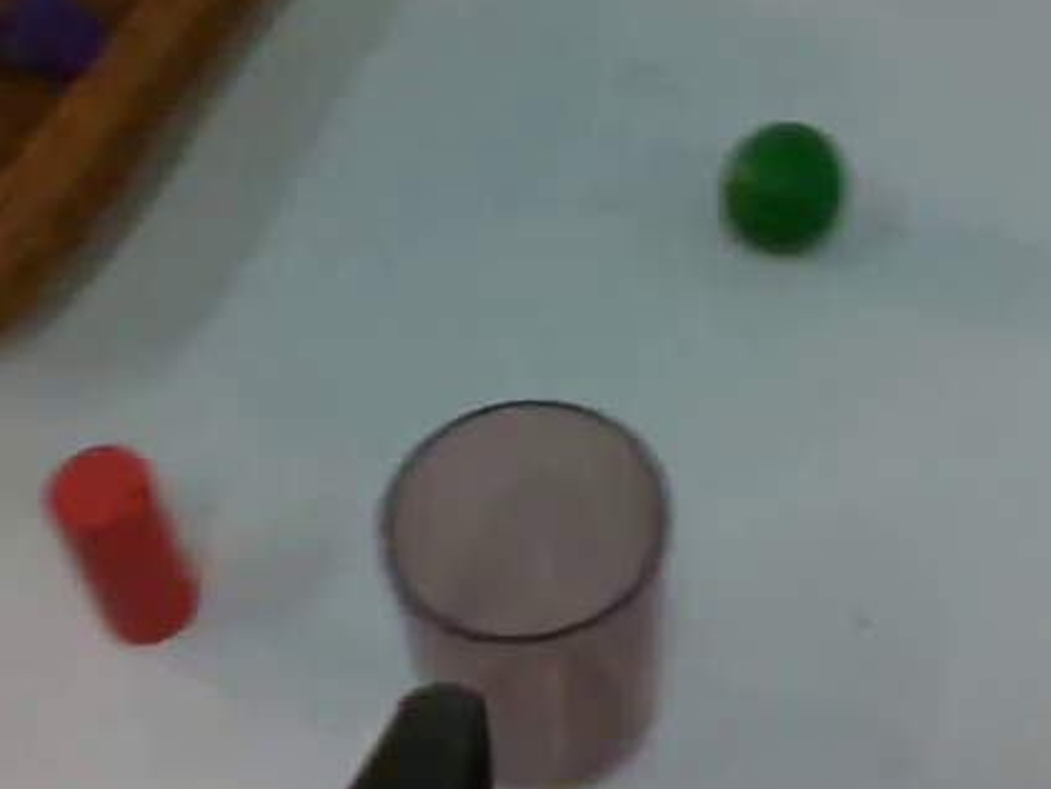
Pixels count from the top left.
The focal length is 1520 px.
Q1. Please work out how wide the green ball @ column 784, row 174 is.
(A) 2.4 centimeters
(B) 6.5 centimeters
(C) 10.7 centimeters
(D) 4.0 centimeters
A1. D

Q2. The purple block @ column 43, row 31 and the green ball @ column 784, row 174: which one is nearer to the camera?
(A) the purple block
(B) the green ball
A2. B

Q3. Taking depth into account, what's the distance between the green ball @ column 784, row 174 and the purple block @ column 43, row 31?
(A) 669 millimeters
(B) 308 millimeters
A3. B

